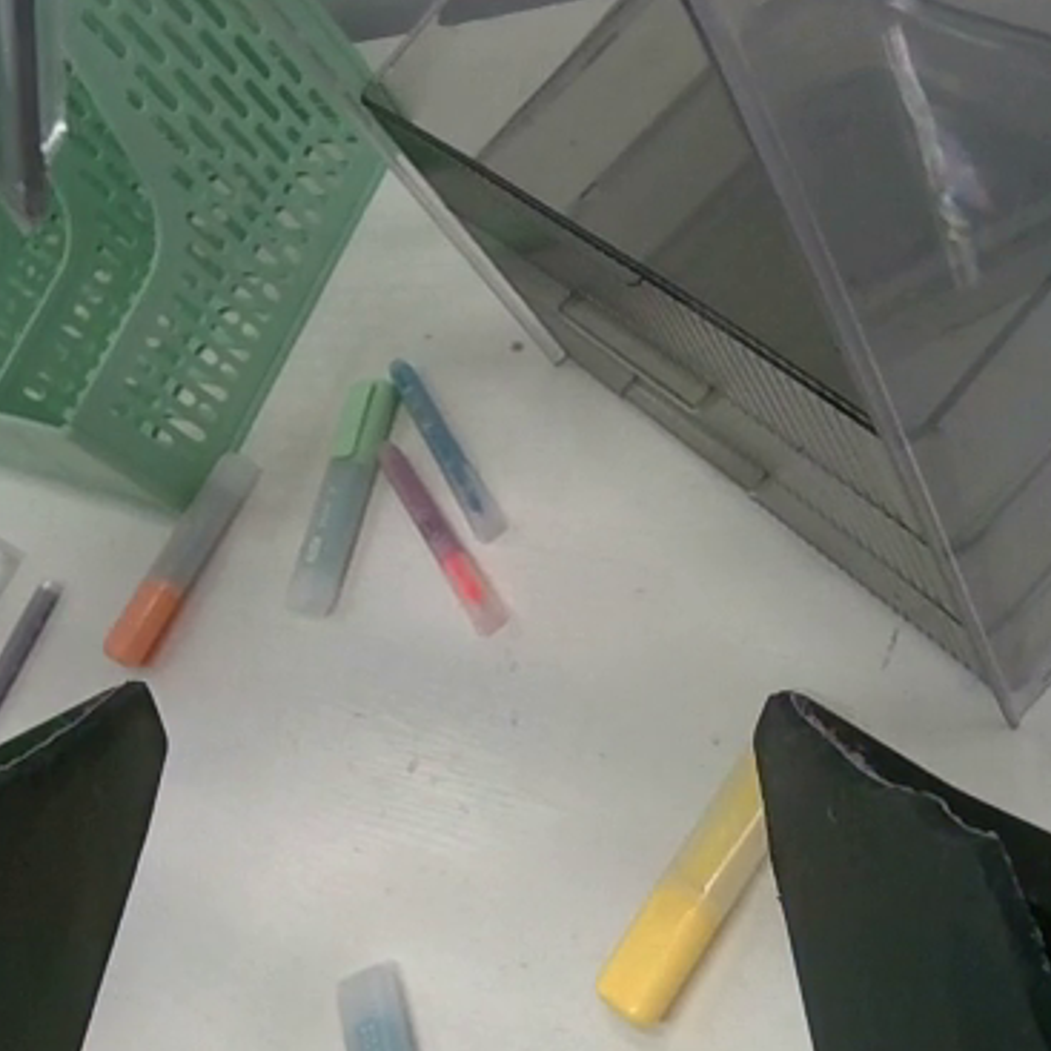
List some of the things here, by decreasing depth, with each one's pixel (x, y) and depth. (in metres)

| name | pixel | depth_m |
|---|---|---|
| orange marker | [136, 637] | 0.540 |
| green marker | [367, 410] | 0.527 |
| blue pen | [485, 519] | 0.475 |
| purple pen | [482, 605] | 0.454 |
| yellow marker | [671, 932] | 0.351 |

